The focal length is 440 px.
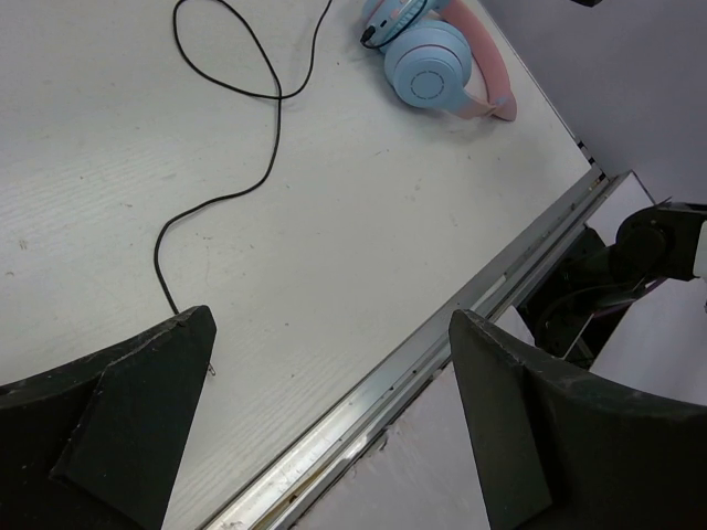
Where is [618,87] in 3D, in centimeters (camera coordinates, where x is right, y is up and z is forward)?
(39.0, 25.9, 61.2)

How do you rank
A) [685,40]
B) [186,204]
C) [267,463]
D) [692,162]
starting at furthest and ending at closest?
1. [692,162]
2. [685,40]
3. [186,204]
4. [267,463]

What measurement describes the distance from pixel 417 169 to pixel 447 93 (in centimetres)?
8.3

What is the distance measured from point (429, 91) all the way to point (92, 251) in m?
0.34

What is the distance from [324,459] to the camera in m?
0.30

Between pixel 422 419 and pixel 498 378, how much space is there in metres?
0.27

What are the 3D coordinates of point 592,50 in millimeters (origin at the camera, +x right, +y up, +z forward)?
(352, 312, 610)

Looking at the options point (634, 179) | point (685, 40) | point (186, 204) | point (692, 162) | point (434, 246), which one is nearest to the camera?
point (186, 204)

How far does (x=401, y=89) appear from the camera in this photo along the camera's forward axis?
17.40 inches

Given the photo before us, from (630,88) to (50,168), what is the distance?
70.2cm

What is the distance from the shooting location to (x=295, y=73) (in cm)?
40.9

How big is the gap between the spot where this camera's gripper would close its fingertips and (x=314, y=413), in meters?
0.19

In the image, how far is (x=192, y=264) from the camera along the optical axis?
0.999ft

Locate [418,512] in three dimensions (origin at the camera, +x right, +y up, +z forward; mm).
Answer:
(55, -183, 323)

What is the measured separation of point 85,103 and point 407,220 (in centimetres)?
27.7

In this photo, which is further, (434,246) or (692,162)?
(692,162)

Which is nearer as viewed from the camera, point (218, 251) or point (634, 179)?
point (218, 251)

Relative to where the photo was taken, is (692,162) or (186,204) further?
(692,162)

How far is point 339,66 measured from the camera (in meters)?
0.44

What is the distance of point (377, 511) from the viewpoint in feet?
1.01

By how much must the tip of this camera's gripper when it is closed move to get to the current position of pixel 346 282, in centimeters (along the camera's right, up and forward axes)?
(0.6, 0.6, 21.1)

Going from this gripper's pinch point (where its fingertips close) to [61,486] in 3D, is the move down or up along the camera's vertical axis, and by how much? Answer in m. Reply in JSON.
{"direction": "down", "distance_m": 0.021}

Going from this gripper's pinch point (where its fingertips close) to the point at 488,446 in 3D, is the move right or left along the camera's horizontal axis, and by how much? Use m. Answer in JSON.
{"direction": "right", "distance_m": 0.042}

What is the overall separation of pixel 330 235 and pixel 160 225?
0.13 meters

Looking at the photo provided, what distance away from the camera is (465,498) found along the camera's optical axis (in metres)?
0.35

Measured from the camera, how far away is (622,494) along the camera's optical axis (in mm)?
60

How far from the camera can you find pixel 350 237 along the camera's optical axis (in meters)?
0.38
